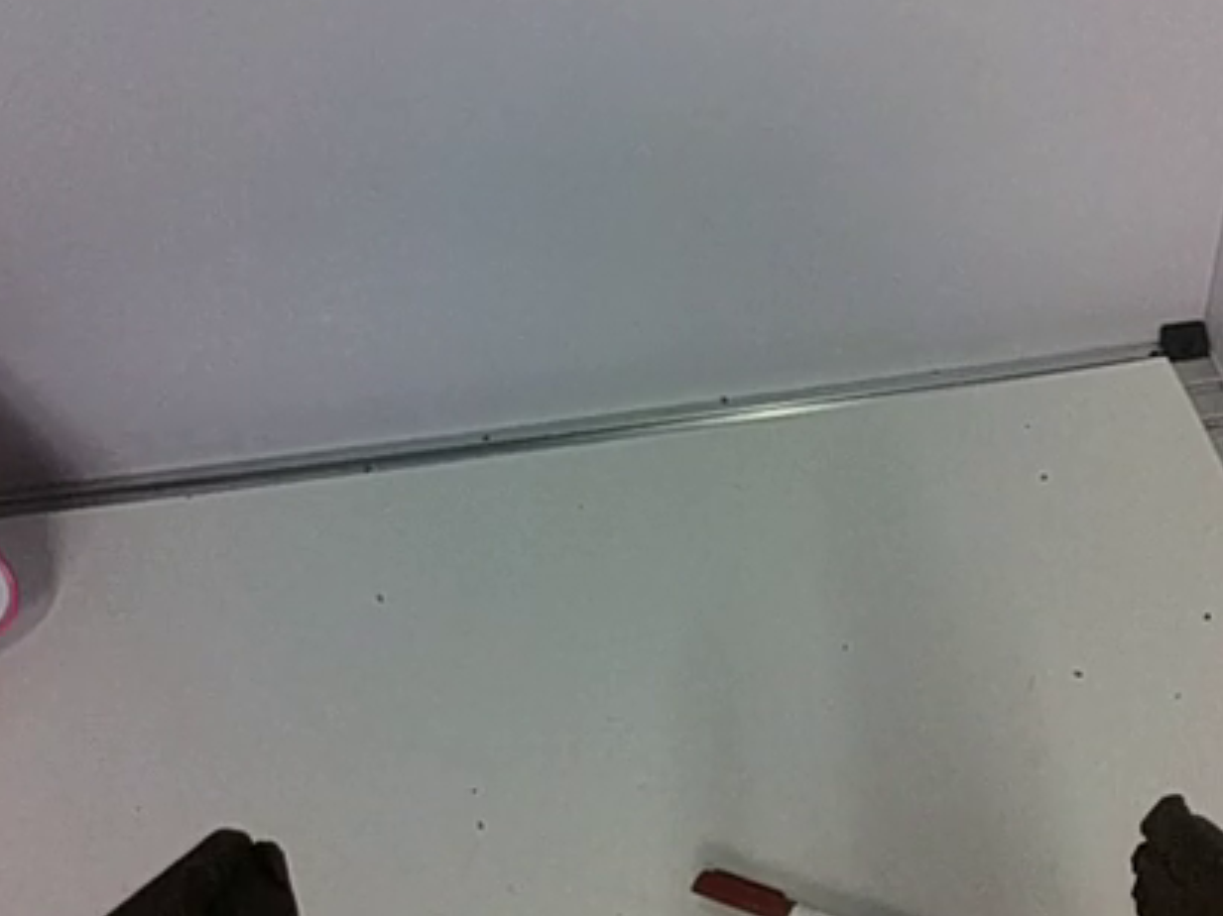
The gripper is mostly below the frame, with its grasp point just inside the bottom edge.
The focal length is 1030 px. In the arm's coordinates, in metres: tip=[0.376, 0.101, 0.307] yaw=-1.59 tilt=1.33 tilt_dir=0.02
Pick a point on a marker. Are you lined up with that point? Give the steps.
Marker: at (715, 884)
Going straight down, the gripper lands: below the image
Gap right in the image ~ -0.047 m
Gap up in the image ~ 0.121 m
Image right, in the arm's axes = (cos(yaw), sin(yaw)) = (cos(-1.59), sin(-1.59)) = (-0.019, -1.000)
Image up, in the arm's axes = (-sin(yaw), cos(yaw)) = (1.000, -0.019)
Move = gap right * image right + gap up * image up = -0.047 * (-0.019, -1.000) + 0.121 * (1.000, -0.019) = (0.122, 0.045) m
Goal = tip + move = (0.376, 0.101) + (0.122, 0.045) = (0.498, 0.146) m
Distance to move = sqrt(0.122**2 + 0.045**2) = 0.130 m
Lined up (within 0.02 m)? 0.130 >= 0.02, so no
